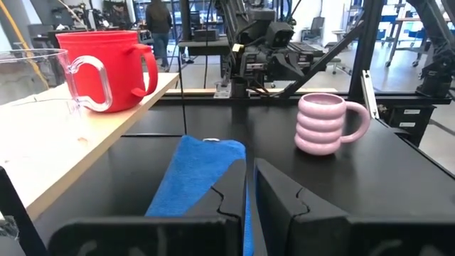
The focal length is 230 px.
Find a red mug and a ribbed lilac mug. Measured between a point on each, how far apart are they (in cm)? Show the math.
Red mug: at (112, 46), depth ≈ 25.1 cm
Ribbed lilac mug: at (323, 107), depth ≈ 41.0 cm
Difference across the image ≈ 30.0 cm
Depth difference = 41.0 − 25.1 = 15.9 cm
Total distance = √(difference across the image² + depth difference²) = √(30.0² + 15.9²) = 34.0 cm
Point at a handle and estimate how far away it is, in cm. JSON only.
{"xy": [352, 106], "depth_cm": 43.0}
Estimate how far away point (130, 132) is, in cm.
56.9
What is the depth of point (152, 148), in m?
0.49
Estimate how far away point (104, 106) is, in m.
0.20
